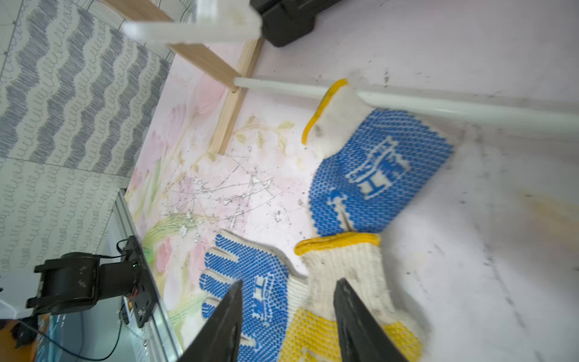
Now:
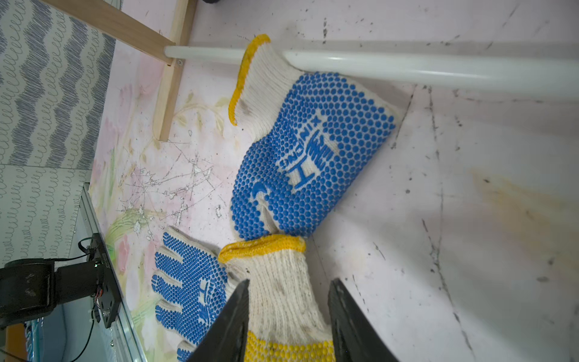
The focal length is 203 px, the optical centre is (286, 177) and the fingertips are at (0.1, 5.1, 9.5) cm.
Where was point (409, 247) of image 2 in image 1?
[465, 246]
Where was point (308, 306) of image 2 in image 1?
[381, 290]
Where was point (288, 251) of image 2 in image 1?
[366, 244]
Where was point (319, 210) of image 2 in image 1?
[390, 213]
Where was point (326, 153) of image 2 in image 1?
[397, 169]
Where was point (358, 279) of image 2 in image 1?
[419, 273]
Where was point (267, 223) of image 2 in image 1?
[343, 222]
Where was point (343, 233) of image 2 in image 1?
[405, 235]
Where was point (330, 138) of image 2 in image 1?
[402, 158]
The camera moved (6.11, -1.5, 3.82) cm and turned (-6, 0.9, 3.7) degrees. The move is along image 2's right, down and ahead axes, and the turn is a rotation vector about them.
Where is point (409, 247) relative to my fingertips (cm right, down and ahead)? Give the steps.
In image 1: (465, 246)
Lens distortion: small
With the camera's turn undone = (465, 246) rotated by (6, -0.9, -3.7) degrees = (458, 211)
Shift in x = 458 - 409 = 49 px
Pixels from centre = 458 - 286 = 172 px
Depth = (focal length * move right - pixels from centre * move ahead) / shift = (203 * 6.11 - 172 * 3.82) / 49 = (1240.33 - 657.04) / 49 = 583.29 / 49 = 11.9 cm
Right of the camera: about 7.2 cm
Down from the camera: about 3.9 cm
From the fingertips = (right, down, depth) - fingertips = (7.2, 3.9, 11.9) - (0.1, 5.1, 9.5) = (7.1, -1.2, 2.4) cm
Is that point where the fingertips would close? no
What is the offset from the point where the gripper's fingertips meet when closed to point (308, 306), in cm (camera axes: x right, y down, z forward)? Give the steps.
In image 1: (381, 290)
Lens distortion: small
With the camera's turn undone = (381, 290) rotated by (6, -0.9, -3.7) degrees = (379, 257)
Shift in x = 379 - 308 = 71 px
Pixels from centre = 379 - 286 = 93 px
Depth = (focal length * move right - pixels from centre * move ahead) / shift = (203 * 6.11 - 93 * 3.82) / 71 = (1240.33 - 355.26) / 71 = 885.07 / 71 = 12.5 cm
Right of the camera: about 1.4 cm
Down from the camera: about 7.4 cm
From the fingertips = (right, down, depth) - fingertips = (1.4, 7.4, 12.5) - (0.1, 5.1, 9.5) = (1.3, 2.3, 3.0) cm
Is that point where the fingertips would close? no
